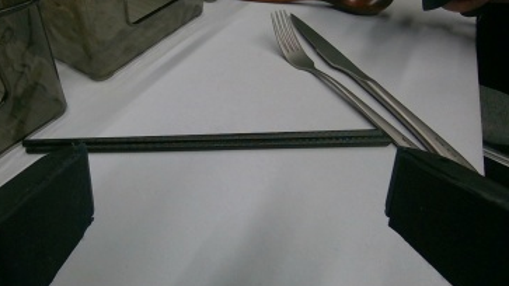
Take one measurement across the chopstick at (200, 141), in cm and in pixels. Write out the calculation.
Real size ≈ 24.5 cm
Edge pixels: (24, 146), (389, 137)
Apparent size = sqrt((389 - 24)^2 + (146 - 137)^2) = 365 px
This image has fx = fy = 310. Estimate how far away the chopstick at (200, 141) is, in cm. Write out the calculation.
Distance from the camera = focal length * real size / apparent size = 310 * 24.5 / 365 = 20.8 cm
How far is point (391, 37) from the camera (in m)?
0.325
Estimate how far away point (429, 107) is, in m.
0.252
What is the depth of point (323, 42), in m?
0.296
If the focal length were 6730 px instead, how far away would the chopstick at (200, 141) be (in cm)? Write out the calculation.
Distance from the camera = focal length * real size / apparent size = 6730 * 24.5 / 365 = 451.7 cm
